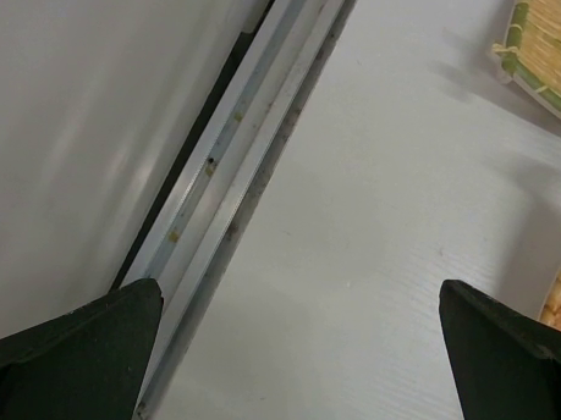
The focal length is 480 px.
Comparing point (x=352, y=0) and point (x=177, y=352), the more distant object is point (x=352, y=0).
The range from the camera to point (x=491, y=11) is 28.5 centimetres.
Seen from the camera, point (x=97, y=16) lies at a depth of 30.4 centimetres.
